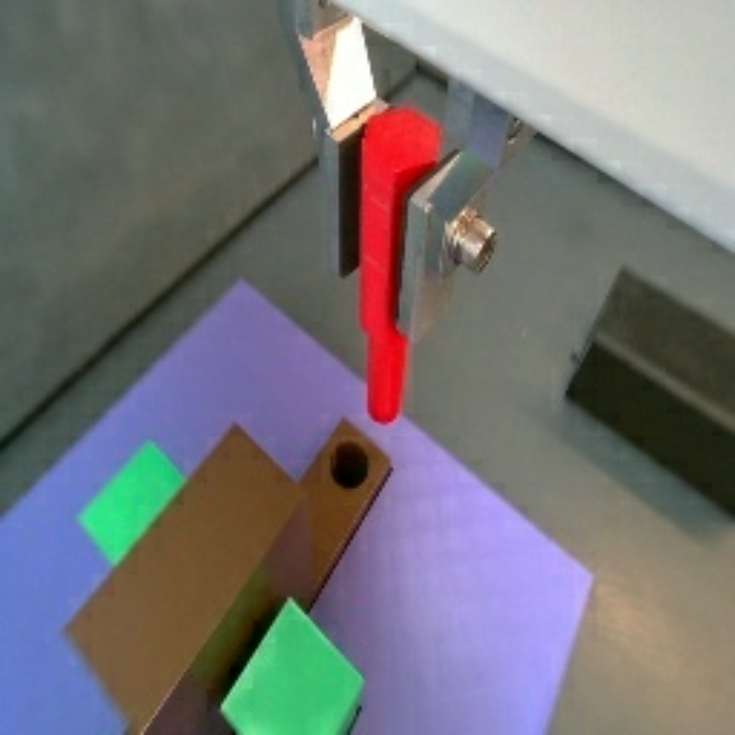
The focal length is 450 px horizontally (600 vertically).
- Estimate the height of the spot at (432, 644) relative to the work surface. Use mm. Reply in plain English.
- It's 54 mm up.
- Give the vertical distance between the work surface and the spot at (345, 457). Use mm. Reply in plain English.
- Its height is 53 mm.
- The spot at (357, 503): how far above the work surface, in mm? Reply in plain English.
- It's 63 mm up.
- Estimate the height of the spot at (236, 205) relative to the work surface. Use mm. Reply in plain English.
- It's 16 mm up.
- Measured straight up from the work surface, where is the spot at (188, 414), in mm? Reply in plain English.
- It's 54 mm up.
